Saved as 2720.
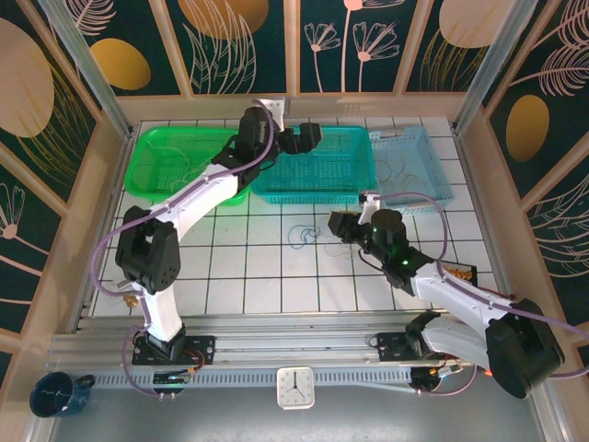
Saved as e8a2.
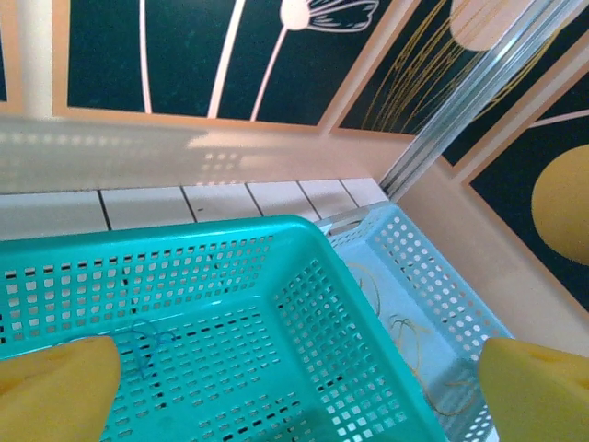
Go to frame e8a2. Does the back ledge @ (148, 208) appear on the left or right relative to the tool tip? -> Left
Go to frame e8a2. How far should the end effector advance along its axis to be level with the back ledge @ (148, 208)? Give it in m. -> 0.326 m
